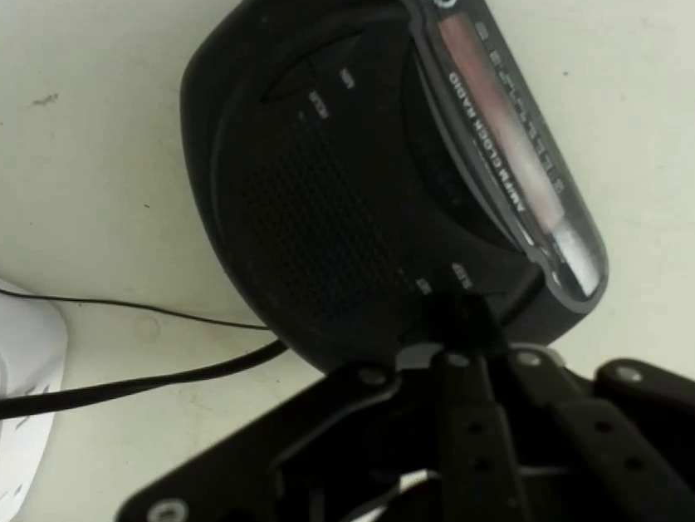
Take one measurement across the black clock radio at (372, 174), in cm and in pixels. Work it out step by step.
Physical size ≈ 10.6 cm
Endpoints: (216, 251), (532, 97)
Size in the image = √((532 − 216)² + (251 − 97)²) = 352 px
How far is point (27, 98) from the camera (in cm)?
21.4
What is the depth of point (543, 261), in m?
0.174
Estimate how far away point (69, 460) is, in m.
0.249
